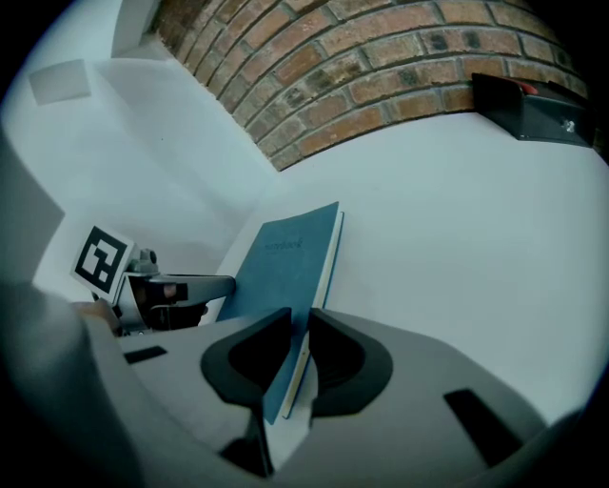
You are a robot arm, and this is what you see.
**Question:** How far back from pixel x=418, y=193 is pixel x=197, y=218 along the optical axis? Give it in mm.
**Answer:** Roughly 159 mm farther from the camera.

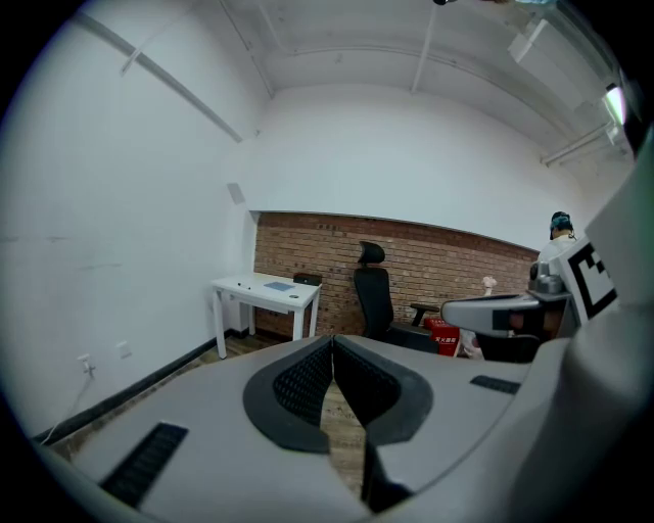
**Question:** How far back from pixel x=308, y=291 is pixel x=322, y=291 along the optical axis? Give it in mm.
**Answer:** Roughly 324 mm farther from the camera.

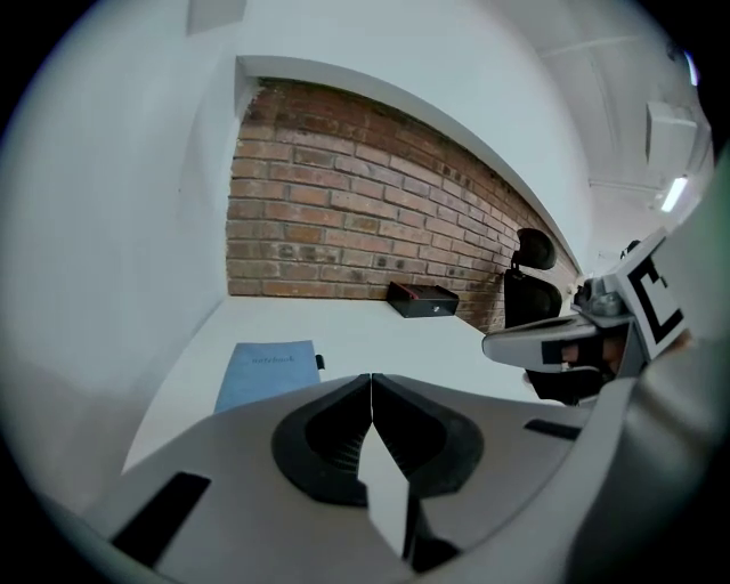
**Question:** How far back from pixel x=508, y=388 is pixel x=495, y=303 along the optical axis? Give it in mm.
**Answer:** Roughly 726 mm farther from the camera.

